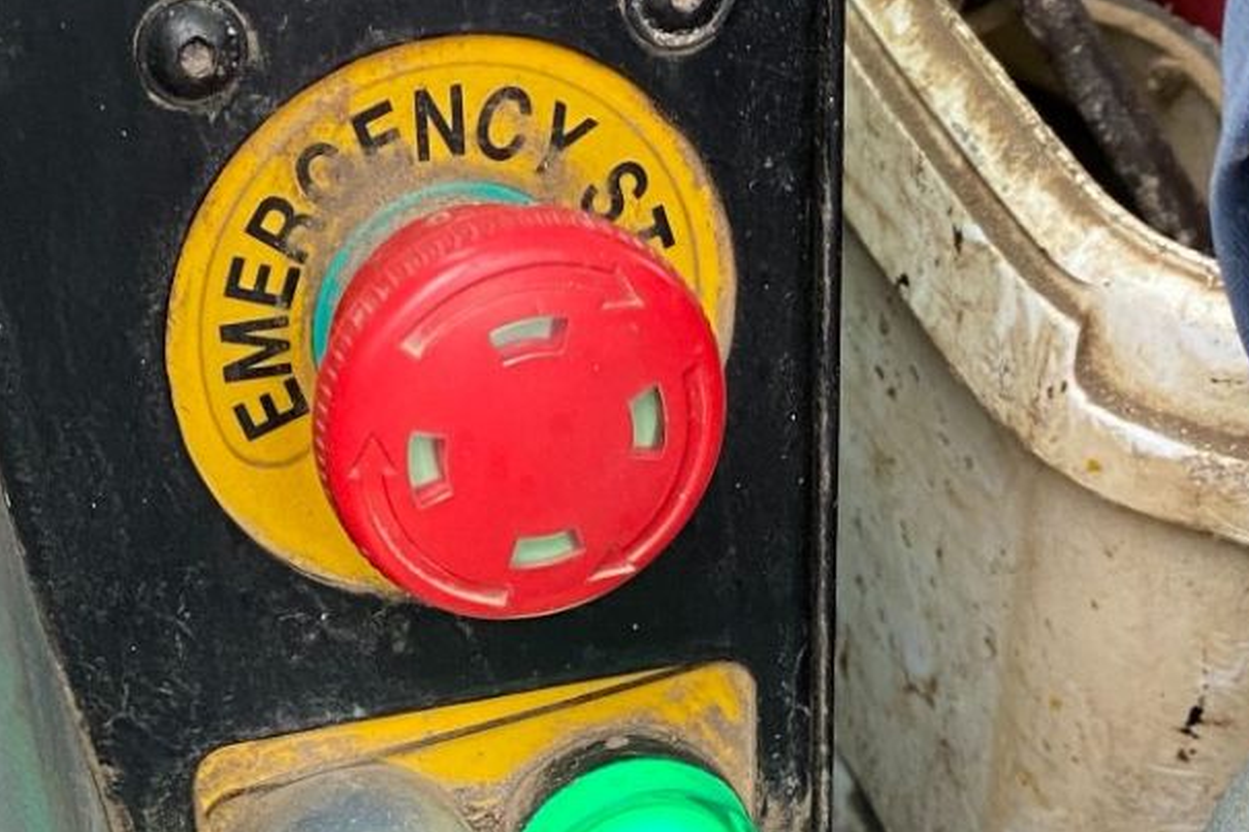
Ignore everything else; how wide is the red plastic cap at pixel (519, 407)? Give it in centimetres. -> Just about 4.1 centimetres.
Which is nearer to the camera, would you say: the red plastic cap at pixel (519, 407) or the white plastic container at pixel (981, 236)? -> Looks like the red plastic cap.
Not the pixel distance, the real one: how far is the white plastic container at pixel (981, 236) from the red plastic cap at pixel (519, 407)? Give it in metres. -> 0.145 metres or so.
